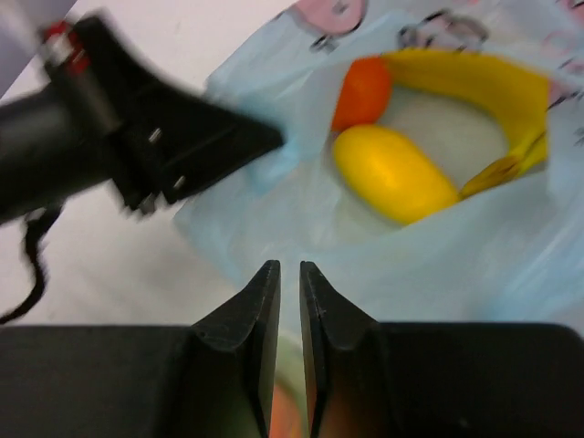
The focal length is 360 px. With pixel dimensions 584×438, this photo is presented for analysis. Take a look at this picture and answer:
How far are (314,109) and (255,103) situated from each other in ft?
0.137

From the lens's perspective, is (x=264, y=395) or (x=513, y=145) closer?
(x=264, y=395)

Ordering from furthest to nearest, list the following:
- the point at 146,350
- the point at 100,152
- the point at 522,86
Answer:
the point at 522,86 > the point at 100,152 > the point at 146,350

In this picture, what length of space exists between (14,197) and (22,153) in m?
0.025

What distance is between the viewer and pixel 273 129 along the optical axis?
0.218m

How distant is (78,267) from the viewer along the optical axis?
1.269 ft

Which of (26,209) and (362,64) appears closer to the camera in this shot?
(26,209)

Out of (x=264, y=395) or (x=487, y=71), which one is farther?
(x=487, y=71)

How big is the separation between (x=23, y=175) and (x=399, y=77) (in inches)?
12.97

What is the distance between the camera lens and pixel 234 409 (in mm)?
60

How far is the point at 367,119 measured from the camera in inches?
13.42

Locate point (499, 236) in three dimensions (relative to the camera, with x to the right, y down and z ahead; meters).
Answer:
(0.174, 0.016, 0.294)

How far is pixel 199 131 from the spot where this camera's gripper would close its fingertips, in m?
0.100

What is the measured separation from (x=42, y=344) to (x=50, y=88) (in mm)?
175

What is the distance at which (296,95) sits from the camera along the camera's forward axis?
21.2 centimetres

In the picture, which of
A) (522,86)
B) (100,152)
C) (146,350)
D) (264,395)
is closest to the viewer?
(146,350)

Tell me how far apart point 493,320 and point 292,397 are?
0.568ft

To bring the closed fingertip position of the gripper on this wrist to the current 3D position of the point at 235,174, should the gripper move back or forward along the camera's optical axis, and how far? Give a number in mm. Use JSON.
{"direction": "forward", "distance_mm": 83}

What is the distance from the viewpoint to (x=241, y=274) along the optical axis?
0.343 m

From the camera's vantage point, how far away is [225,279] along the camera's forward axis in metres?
0.345

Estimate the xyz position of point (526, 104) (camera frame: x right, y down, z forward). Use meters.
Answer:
(0.194, -0.093, 0.291)

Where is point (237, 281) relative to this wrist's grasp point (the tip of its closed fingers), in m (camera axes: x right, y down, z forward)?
(-0.049, 0.040, 0.194)

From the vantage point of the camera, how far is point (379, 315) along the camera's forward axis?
30.6 centimetres

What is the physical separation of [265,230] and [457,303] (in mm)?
180

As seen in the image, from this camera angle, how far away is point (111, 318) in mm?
360

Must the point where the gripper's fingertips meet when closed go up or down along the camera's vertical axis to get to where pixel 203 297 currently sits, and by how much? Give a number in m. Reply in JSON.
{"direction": "down", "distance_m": 0.055}

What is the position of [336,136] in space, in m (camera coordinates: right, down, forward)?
(0.048, -0.082, 0.363)
